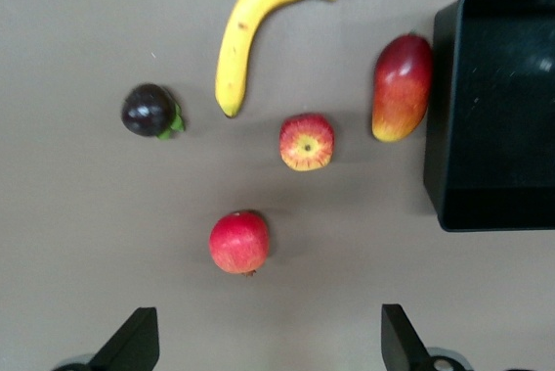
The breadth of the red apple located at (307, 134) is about 60mm.
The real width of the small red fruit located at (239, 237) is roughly 73mm.
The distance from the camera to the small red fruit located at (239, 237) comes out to 464mm.
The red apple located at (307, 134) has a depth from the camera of 416mm.
